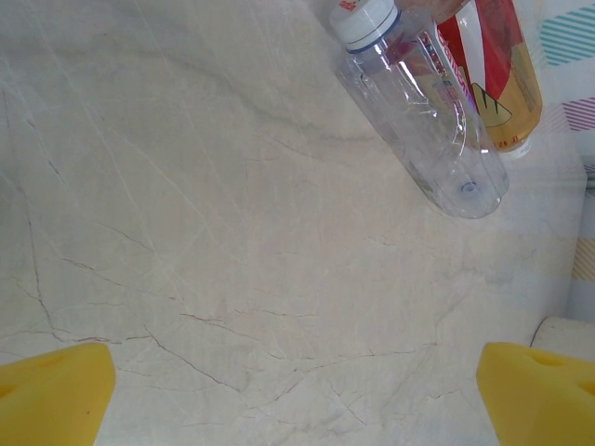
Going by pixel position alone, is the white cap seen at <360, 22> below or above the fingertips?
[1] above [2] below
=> 1
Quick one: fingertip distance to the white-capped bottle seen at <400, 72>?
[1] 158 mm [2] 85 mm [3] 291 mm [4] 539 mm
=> 1
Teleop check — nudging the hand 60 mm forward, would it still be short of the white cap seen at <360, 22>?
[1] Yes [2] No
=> 1
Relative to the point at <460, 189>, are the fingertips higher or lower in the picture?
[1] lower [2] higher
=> 1
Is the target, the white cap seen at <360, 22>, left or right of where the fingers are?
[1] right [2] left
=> 1
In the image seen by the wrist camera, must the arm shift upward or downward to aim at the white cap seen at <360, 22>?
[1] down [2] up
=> 2
